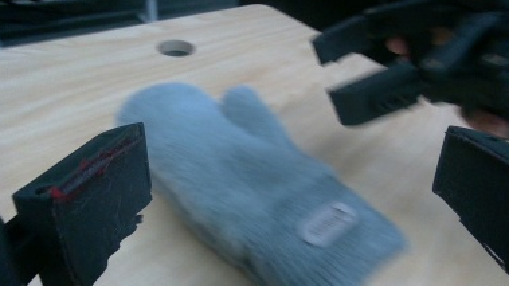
What width must the gripper clear to close on the small label, in inches? Return JSON.
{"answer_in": 0.7}
Tell me the distance from the camera to the mitten. Answer in inches. Return JSON.
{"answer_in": 6.8}
